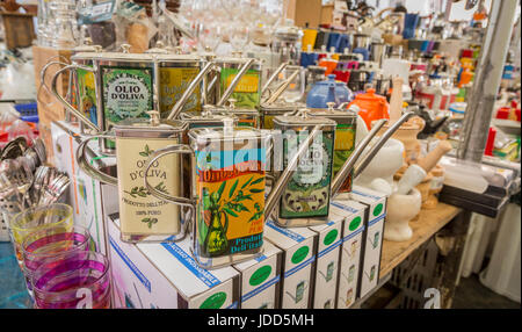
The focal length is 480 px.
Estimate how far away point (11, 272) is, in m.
0.751
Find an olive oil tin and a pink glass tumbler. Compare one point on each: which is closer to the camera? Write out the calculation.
Olive oil tin: at (229, 194), depth ≈ 51.6 cm
Pink glass tumbler: at (73, 282), depth ≈ 62.6 cm
Compare the depths: 51.6 < 62.6
Closer: olive oil tin
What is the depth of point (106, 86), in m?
0.626
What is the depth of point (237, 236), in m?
0.530
